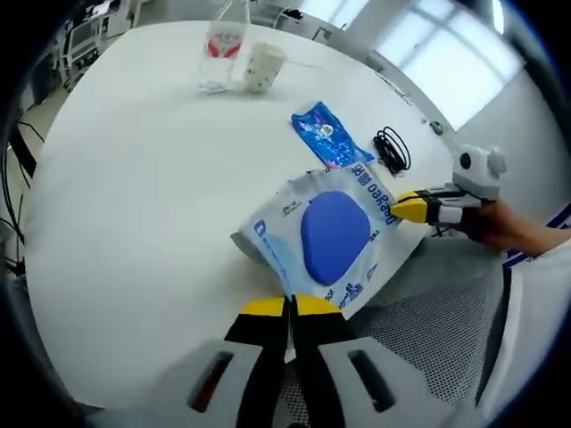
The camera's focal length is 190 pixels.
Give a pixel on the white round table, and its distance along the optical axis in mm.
[134, 187], 136 millimetres
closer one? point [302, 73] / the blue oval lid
The blue oval lid
